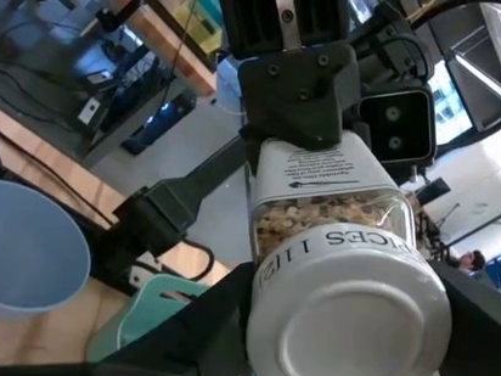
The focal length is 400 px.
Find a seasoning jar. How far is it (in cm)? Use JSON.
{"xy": [349, 321], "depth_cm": 8.4}
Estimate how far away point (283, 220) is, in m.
0.102
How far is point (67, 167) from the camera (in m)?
0.601
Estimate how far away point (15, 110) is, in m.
1.537
